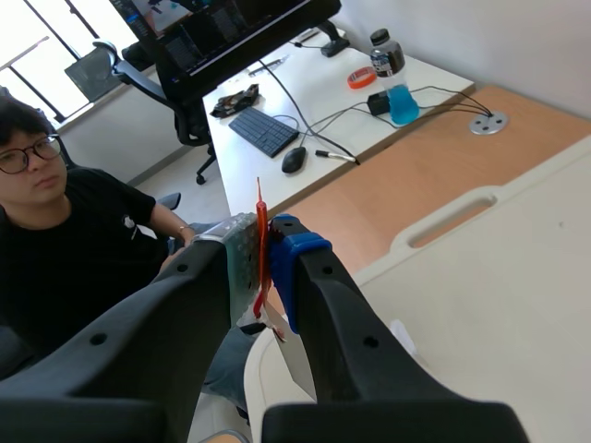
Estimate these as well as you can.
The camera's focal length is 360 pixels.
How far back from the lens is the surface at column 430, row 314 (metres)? 0.329 metres
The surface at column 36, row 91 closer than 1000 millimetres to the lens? no
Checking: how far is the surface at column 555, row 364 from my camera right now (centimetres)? 26.2 centimetres
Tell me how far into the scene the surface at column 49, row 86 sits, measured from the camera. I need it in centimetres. 289.0 centimetres
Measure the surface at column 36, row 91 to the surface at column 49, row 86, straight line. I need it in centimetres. 10.8 centimetres
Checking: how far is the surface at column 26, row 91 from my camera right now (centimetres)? 285.0 centimetres
